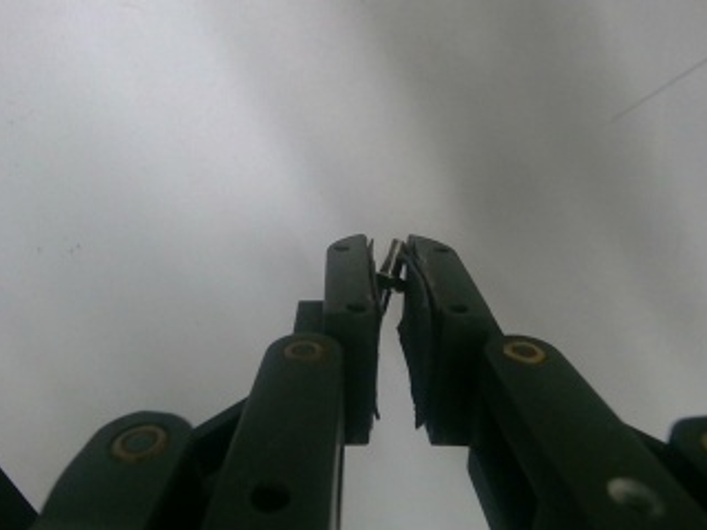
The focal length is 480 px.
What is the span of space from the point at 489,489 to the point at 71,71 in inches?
5.54

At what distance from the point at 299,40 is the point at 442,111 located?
0.143ft

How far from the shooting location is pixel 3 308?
0.138 m

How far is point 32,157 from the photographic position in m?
0.131

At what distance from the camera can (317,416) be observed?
0.059 meters

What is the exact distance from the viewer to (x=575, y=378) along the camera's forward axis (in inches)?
2.59

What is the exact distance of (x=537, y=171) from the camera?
13.8 cm

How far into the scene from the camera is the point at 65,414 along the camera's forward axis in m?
0.144

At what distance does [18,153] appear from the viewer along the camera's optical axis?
0.131m

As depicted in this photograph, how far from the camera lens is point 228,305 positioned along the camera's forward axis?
0.140 metres

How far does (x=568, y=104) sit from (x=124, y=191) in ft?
0.418

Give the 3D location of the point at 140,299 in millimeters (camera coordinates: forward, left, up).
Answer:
(139, 62, -10)

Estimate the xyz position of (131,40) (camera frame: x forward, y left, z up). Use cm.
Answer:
(12.7, 6.0, 6.0)

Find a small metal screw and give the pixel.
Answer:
(389,266)

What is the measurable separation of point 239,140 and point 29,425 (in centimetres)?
10.8

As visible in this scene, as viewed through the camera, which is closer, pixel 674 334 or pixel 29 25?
pixel 29 25
